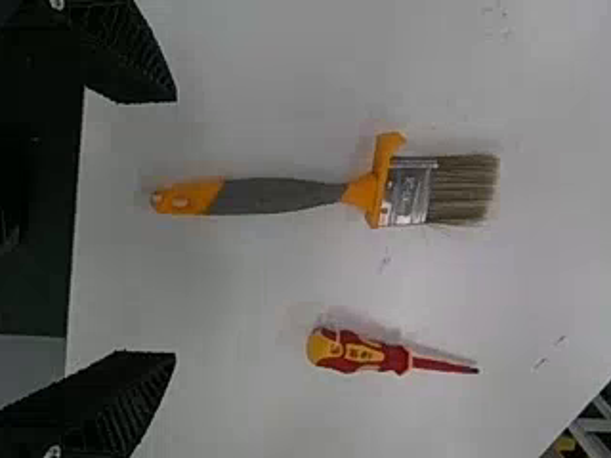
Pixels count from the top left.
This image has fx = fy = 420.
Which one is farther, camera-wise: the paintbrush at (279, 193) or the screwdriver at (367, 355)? The screwdriver.
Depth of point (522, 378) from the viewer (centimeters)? 45.1 cm.
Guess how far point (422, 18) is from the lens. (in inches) 9.1 in.
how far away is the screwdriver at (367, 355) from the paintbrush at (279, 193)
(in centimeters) 16.3 cm.
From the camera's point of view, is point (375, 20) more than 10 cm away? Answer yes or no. Yes.
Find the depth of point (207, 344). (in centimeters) 33.2 cm.
